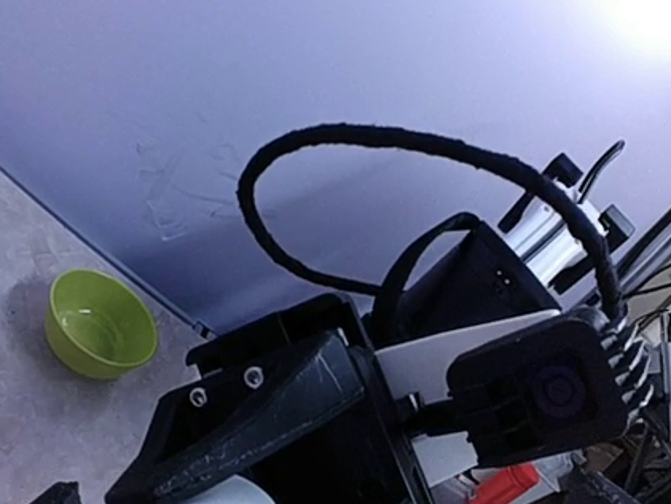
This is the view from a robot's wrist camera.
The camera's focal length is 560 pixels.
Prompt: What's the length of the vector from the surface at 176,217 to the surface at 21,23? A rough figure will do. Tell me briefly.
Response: Best guess: 325 millimetres.

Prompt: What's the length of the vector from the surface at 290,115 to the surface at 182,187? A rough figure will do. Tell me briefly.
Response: Best guess: 162 millimetres.

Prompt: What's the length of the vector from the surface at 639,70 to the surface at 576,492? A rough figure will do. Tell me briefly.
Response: Best guess: 658 millimetres.

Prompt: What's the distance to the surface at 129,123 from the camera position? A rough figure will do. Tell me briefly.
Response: 643 millimetres.

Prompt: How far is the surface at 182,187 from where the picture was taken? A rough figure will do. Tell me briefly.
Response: 674 millimetres, roughly.

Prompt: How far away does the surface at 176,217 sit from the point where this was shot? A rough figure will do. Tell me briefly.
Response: Its depth is about 690 millimetres.

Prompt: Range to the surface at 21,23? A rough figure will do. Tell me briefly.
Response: I'd estimate 590 millimetres.

